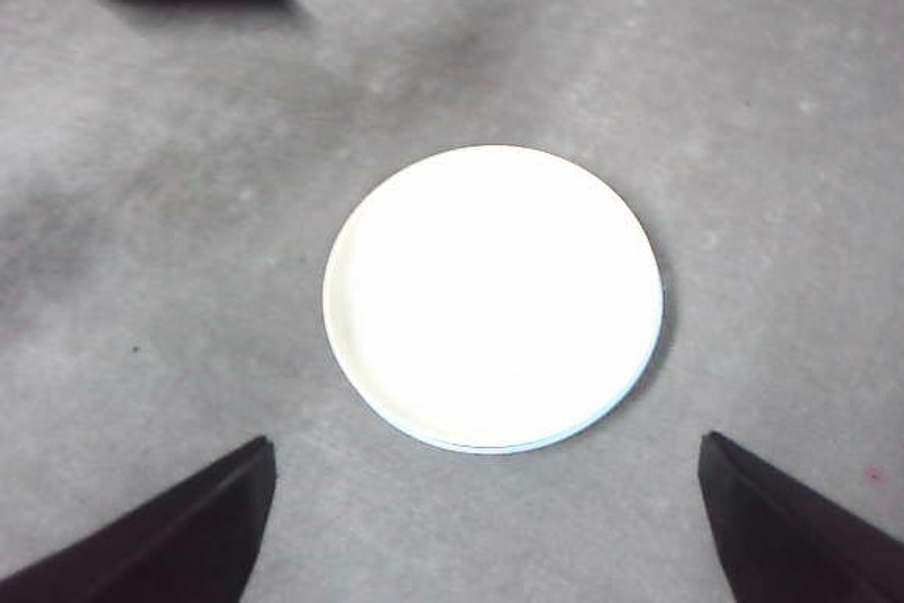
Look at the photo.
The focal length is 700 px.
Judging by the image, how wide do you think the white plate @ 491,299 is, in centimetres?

20.4 cm

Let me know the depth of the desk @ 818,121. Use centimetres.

50.1 cm

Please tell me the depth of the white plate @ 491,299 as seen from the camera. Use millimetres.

453 mm

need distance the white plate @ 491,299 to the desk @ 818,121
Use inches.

10.6 in

